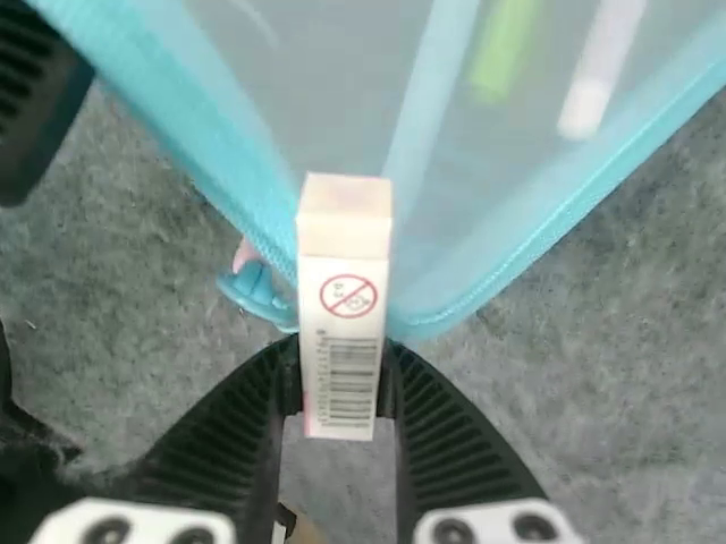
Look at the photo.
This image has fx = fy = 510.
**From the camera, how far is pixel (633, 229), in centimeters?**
19.8 centimeters

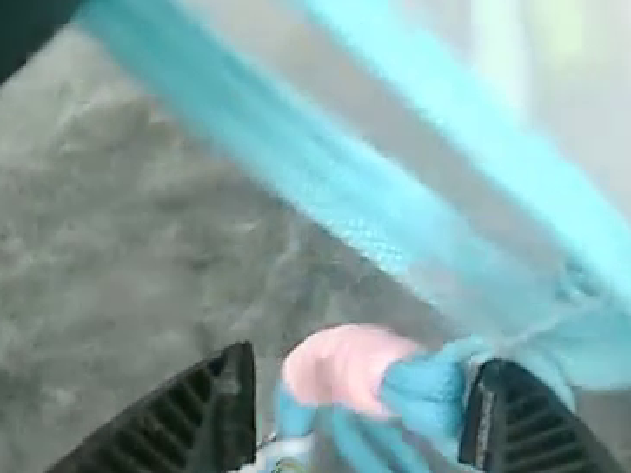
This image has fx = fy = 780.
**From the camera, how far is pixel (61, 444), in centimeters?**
18.2 centimeters

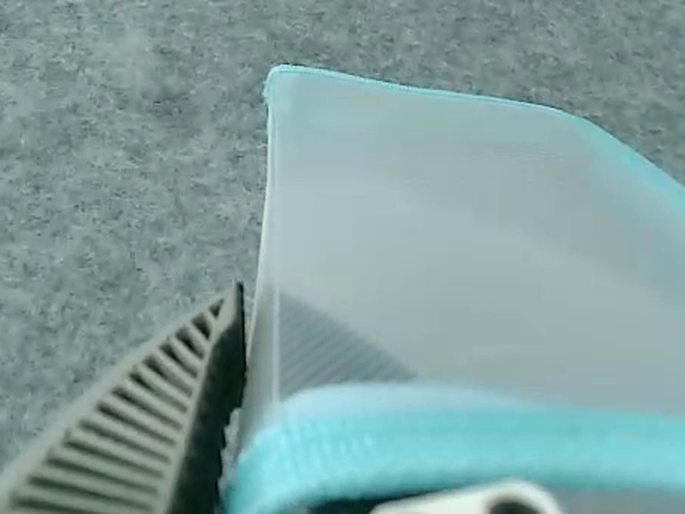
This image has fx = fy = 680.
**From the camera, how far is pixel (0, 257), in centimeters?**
22.0 centimeters

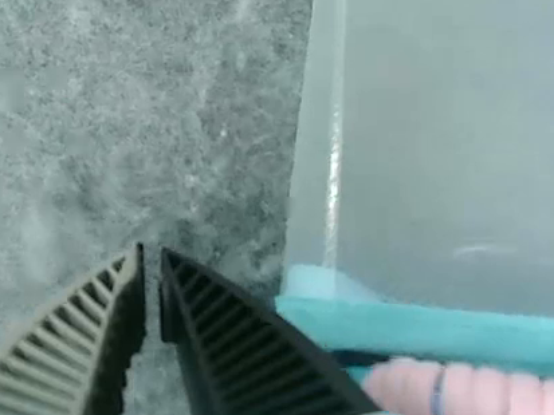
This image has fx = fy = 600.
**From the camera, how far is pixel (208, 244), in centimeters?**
14.7 centimeters

